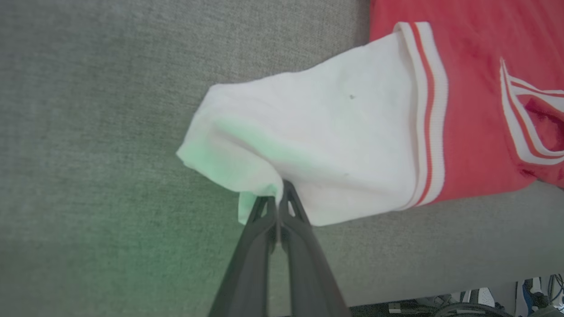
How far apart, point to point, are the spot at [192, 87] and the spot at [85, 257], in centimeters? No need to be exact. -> 9 cm
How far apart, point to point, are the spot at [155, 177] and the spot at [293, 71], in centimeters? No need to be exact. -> 9 cm
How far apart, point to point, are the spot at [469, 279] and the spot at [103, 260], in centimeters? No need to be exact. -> 25 cm
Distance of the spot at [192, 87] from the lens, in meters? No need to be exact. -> 0.10 m
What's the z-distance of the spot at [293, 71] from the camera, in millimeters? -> 119 mm
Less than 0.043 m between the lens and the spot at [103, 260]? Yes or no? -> No
